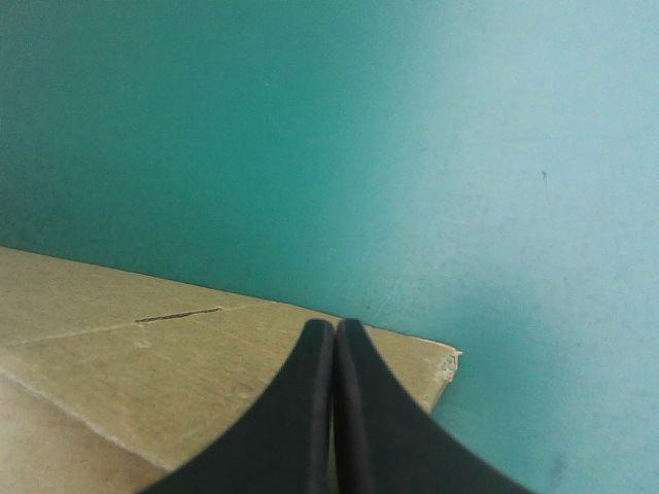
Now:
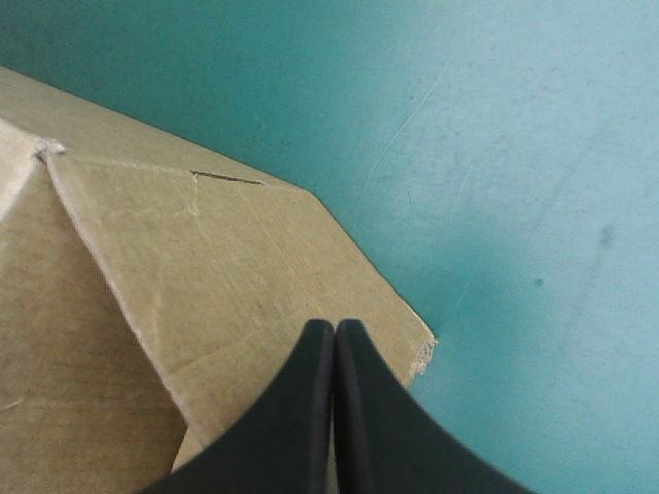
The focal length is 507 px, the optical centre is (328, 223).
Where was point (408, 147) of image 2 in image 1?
hidden
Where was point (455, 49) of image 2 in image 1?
[402, 262]
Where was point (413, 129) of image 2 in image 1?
hidden
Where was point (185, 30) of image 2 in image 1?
[158, 228]
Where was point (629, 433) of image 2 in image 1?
out of view
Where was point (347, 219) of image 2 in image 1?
hidden
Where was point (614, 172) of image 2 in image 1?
[556, 393]
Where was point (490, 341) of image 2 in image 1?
out of view
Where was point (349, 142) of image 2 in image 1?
hidden
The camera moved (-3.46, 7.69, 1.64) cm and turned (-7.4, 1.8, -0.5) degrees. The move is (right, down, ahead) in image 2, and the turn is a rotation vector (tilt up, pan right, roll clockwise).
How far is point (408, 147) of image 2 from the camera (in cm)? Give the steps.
In image 1: hidden, so can't triangulate
Depth: about 27.5 cm
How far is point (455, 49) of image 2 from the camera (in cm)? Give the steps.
In image 1: (402, 262)
Lens distortion: small
With the camera's turn undone = (402, 262) rotated by (7.4, -1.8, 0.5) degrees = (386, 197)
Shift in y = 197 - 49 = 148 px
Pixels from centre = 197 - 223 = -26 px
Depth = (focal length * move down - pixels from centre * move ahead) / shift = (507 * 7.69 - (-26) * 1.64) / 148 = (3898.83 - (-42.64)) / 148 = 3941.47 / 148 = 26.6 cm
